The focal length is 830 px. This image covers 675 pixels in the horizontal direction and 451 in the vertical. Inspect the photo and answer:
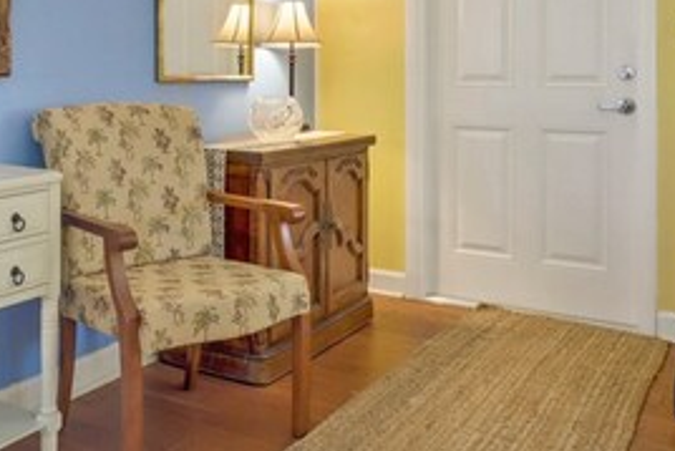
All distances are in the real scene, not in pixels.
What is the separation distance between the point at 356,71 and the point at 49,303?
235cm

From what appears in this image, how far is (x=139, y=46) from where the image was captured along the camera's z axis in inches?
117

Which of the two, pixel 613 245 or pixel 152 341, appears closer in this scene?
pixel 152 341

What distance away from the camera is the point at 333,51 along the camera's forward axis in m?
4.18

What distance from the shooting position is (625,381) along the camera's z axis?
3160 mm

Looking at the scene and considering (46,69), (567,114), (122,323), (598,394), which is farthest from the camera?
(567,114)

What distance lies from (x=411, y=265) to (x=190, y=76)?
154cm

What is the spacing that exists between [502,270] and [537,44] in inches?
41.4

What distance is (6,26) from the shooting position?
7.72ft

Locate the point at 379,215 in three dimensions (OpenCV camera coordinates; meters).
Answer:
(0.19, -0.06, 4.22)

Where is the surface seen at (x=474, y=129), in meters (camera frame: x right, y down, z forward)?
(0.63, -0.46, 4.00)

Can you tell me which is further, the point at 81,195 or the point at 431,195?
the point at 431,195

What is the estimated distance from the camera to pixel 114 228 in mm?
2150

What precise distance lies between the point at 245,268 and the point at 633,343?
5.77ft

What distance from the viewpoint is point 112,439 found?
8.22 ft

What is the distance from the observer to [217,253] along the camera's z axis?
10.0 feet

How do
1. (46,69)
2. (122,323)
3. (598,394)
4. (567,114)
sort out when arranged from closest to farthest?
(122,323) → (46,69) → (598,394) → (567,114)

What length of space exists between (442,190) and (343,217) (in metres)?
0.79

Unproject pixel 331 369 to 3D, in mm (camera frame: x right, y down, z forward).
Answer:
(-37, 517, 3169)

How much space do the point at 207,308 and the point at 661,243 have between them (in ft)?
7.17

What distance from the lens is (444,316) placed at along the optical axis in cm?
391

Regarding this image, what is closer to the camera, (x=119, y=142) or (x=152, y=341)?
(x=152, y=341)

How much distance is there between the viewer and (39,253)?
2.13 metres
